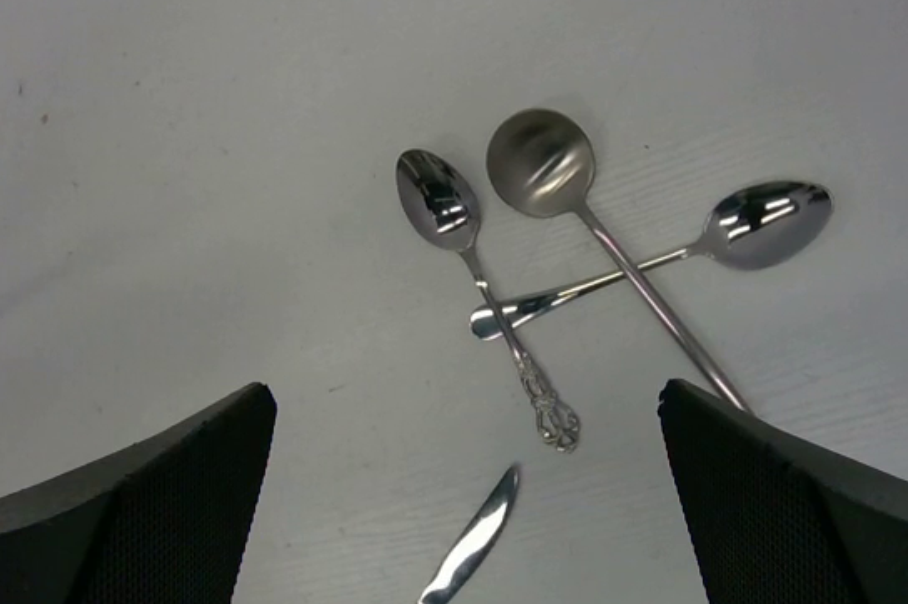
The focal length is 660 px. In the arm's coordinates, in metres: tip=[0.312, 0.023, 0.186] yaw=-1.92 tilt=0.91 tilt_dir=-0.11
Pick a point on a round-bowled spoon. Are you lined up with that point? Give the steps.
Round-bowled spoon: pixel (539, 154)
Spot straight below the gripper: (576, 338)
Error right in the image ≈ -0.012 m
Error up in the image ≈ 0.084 m
Image right, in the arm's axes = (cos(yaw), sin(yaw)) = (cos(-1.92), sin(-1.92)) = (-0.342, -0.940)
Image up, in the arm's axes = (-sin(yaw), cos(yaw)) = (0.940, -0.342)
Move = error right × image right + error up × image up = -0.012 × (-0.342, -0.940) + 0.084 × (0.940, -0.342) = (0.083, -0.017) m
New position = tip + move = (0.312, 0.023) + (0.083, -0.017) = (0.395, 0.006) m
Length of the move = √(0.083² + (-0.017)²) = 0.085 m
Lined up (within 0.02 m)? 0.085 ≥ 0.02, so no
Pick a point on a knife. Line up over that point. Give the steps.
Knife: pixel (478, 538)
Spot straight below the gripper: (576, 338)
Error right in the image ≈ -0.049 m
Error up in the image ≈ -0.103 m
Image right, in the arm's axes = (cos(yaw), sin(yaw)) = (cos(-1.92), sin(-1.92)) = (-0.342, -0.940)
Image up, in the arm's axes = (-sin(yaw), cos(yaw)) = (0.940, -0.342)
Move = error right × image right + error up × image up = -0.049 × (-0.342, -0.940) + (-0.103) × (0.940, -0.342) = (-0.080, 0.081) m
New position = tip + move = (0.312, 0.023) + (-0.080, 0.081) = (0.232, 0.104) m
Length of the move = √((-0.080)² + 0.081²) = 0.114 m
Lined up already (within 0.02 m)? 0.114 ≥ 0.02, so no
